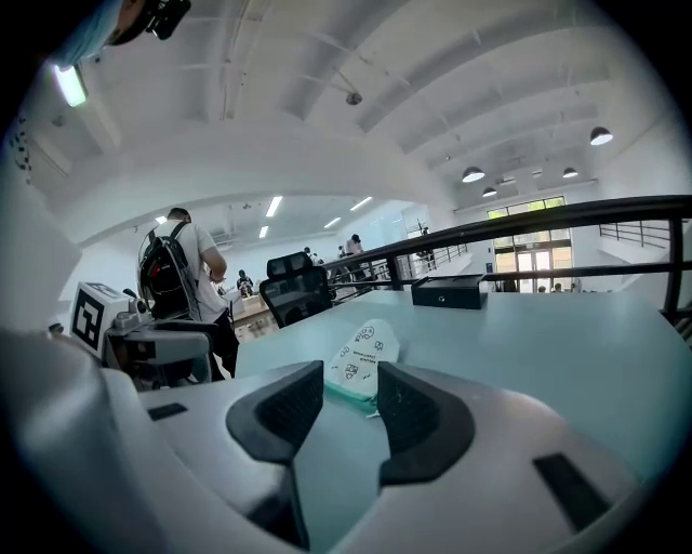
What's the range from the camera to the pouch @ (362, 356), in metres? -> 0.313
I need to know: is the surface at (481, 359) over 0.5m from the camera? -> no
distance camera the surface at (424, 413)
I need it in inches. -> 2.4
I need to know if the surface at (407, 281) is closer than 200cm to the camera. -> yes
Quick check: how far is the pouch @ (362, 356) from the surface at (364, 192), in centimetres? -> 319.7
